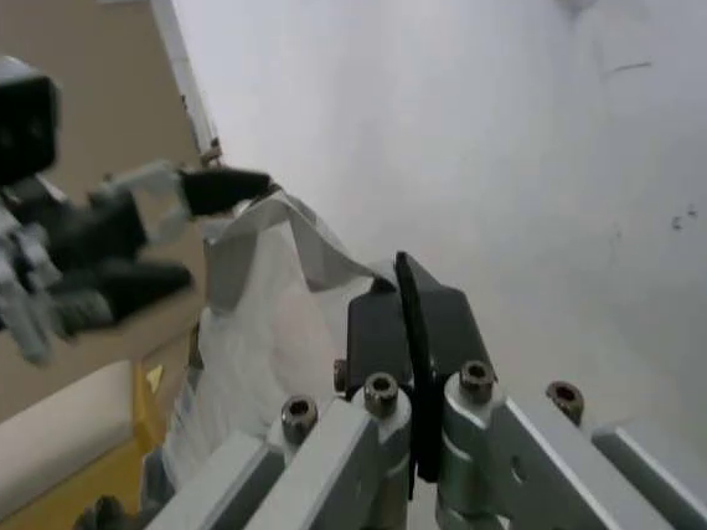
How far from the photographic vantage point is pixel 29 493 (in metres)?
0.52

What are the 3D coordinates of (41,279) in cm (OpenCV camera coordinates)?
(-16.7, 0.6, 21.4)

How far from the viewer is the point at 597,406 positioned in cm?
35.1

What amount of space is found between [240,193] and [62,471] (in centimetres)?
48.1

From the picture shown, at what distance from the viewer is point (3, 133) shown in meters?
0.21

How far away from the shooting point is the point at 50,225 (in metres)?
0.23

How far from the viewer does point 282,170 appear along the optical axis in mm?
709

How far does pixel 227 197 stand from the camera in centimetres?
27.7

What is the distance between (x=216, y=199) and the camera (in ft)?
0.91

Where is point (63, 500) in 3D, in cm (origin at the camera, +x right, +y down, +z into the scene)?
(-39.4, 24.0, 53.8)

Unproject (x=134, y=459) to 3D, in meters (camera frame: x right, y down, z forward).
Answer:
(-0.318, 0.212, 0.577)

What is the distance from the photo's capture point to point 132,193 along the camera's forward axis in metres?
0.26

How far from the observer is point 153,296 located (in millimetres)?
209
